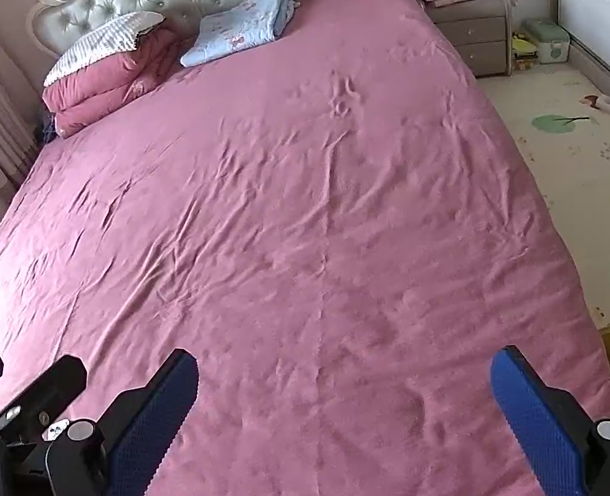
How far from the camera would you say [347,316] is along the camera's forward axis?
53.5 cm

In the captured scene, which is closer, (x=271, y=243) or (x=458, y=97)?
(x=271, y=243)

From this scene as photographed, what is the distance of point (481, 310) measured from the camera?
1.544 ft

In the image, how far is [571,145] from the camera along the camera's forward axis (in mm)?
1201

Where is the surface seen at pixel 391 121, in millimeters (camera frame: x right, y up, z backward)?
(181, 269, -768)

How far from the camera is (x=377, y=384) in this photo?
0.457 meters

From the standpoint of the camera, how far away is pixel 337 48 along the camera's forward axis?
1.090 m

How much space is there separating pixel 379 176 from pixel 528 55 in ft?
5.168

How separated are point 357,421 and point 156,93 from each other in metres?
1.458

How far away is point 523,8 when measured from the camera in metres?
1.546

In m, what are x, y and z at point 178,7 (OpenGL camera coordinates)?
(-0.666, 1.192, -1.572)

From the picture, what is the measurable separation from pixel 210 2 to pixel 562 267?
1.858 meters

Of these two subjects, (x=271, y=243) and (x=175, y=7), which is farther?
(x=175, y=7)

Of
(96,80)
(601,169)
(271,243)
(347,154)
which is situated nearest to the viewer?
(271,243)

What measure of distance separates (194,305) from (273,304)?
0.514ft

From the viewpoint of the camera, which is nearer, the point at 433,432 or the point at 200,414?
the point at 433,432

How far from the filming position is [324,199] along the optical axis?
685 mm

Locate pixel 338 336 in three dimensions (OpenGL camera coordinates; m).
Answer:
(0.045, -0.122, -0.520)

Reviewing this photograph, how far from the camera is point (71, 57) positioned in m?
1.381

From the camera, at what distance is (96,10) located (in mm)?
1528

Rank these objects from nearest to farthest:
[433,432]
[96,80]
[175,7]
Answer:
[433,432]
[96,80]
[175,7]

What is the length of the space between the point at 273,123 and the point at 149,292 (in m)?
0.499

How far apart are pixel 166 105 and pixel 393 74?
82.4 cm
